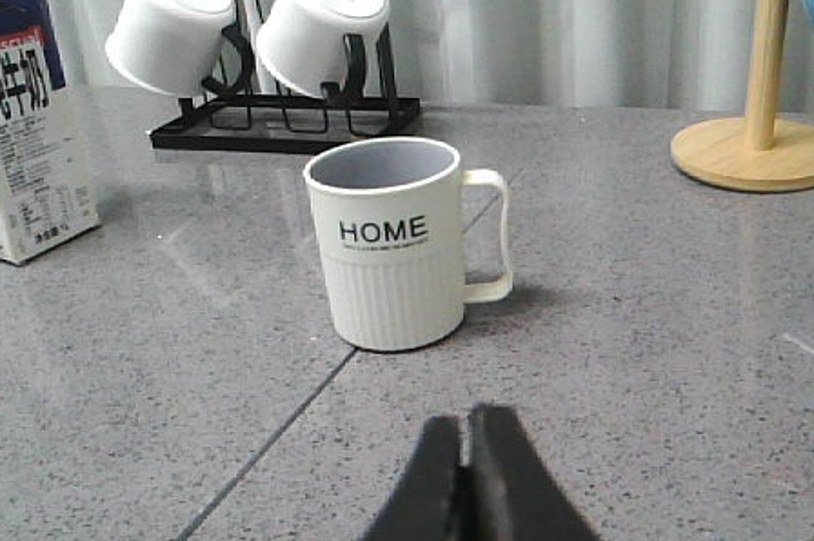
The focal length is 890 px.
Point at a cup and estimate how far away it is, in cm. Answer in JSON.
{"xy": [386, 193], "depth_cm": 43.7}
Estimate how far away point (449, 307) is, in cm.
48.4
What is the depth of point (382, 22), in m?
0.718
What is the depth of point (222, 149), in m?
0.809
